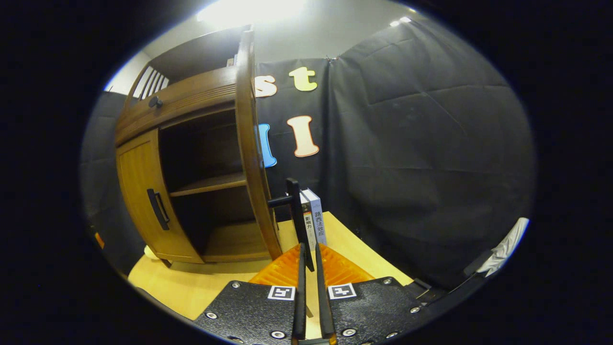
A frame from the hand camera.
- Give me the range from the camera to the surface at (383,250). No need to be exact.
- I'd estimate 66 centimeters.
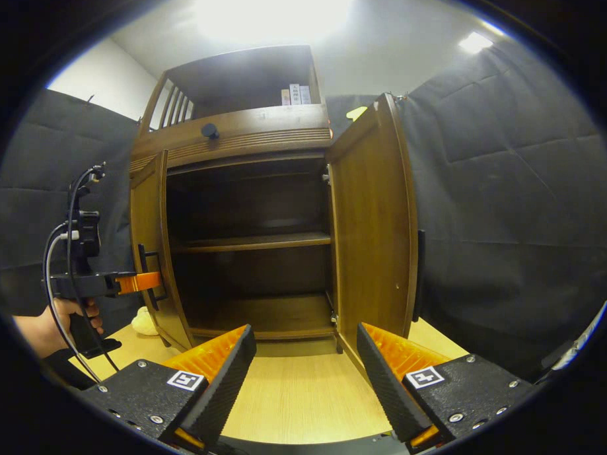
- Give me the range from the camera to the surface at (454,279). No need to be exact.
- I'd estimate 65 centimeters.
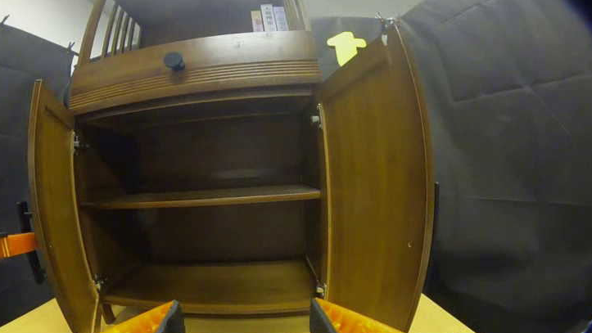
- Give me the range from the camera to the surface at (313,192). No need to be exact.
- I'd estimate 47 centimeters.
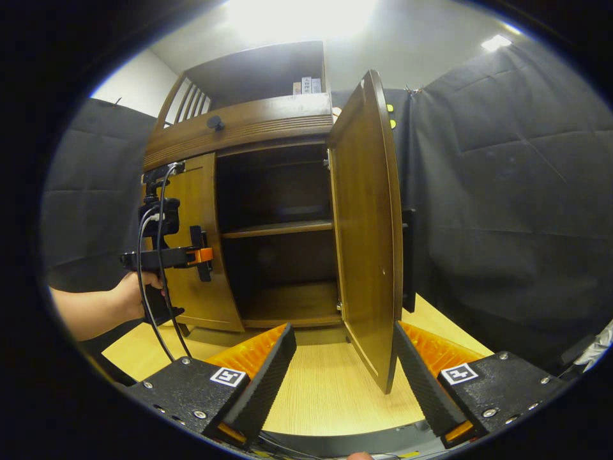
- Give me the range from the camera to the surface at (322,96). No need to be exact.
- I'd estimate 38 centimeters.
